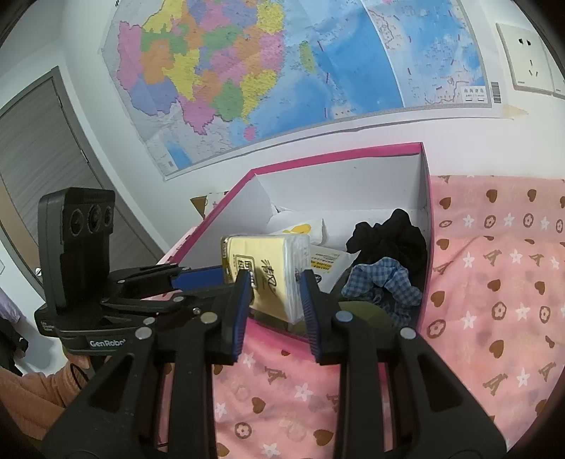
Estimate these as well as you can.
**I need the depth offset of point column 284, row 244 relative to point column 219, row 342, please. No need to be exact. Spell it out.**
Fifty-two millimetres.

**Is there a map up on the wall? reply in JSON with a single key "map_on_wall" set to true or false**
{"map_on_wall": true}

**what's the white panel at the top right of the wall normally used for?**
switching lights or power

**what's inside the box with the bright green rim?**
The rim is pink, not green; it holds scrunchie-like cloth items and packets.

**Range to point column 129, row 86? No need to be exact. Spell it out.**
Four hundred sixty-five millimetres.

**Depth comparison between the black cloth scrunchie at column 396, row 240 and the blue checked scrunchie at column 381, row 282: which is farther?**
The black cloth scrunchie.

